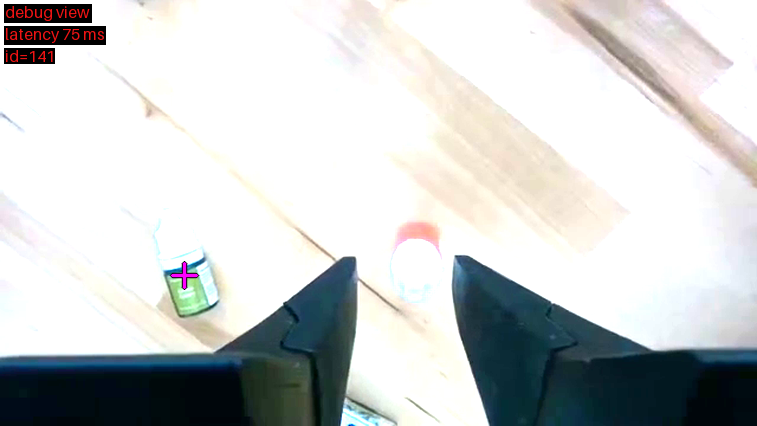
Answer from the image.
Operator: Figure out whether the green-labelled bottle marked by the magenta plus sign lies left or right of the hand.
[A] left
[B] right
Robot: [A] left
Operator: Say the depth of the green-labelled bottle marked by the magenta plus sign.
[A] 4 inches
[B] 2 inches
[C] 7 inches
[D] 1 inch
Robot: [C] 7 inches
